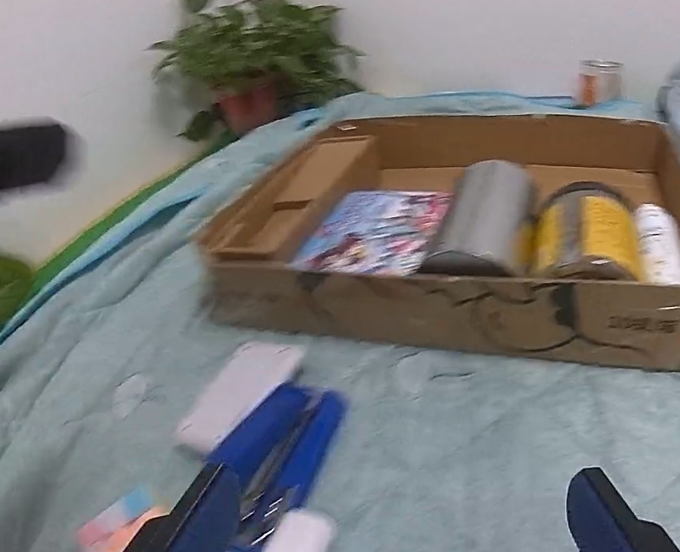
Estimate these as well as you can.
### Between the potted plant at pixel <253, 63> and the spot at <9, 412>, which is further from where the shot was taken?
The potted plant at pixel <253, 63>

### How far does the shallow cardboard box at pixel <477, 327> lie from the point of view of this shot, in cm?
32 cm

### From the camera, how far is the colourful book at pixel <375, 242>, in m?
0.43 m

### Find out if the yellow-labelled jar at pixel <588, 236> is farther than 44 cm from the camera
No

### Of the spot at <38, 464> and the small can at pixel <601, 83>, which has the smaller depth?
The spot at <38, 464>

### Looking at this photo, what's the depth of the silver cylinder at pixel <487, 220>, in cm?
33 cm

